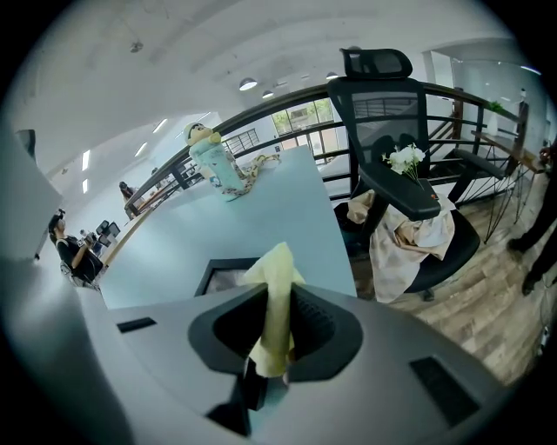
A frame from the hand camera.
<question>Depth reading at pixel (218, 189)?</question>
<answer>Estimated at 307 millimeters.</answer>
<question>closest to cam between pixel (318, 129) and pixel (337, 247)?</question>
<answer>That's pixel (337, 247).</answer>
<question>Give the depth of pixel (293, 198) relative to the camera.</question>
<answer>Looks like 257 millimeters.</answer>
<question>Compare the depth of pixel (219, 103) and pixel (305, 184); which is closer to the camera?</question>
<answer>Pixel (305, 184), by the look of it.</answer>
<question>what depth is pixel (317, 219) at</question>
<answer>Looks like 193 millimeters.</answer>
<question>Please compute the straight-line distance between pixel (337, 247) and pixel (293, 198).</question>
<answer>Just about 138 millimeters.</answer>
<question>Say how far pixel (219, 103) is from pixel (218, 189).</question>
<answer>Close to 5441 millimeters.</answer>
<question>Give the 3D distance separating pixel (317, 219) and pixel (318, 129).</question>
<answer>Approximately 746 millimeters.</answer>
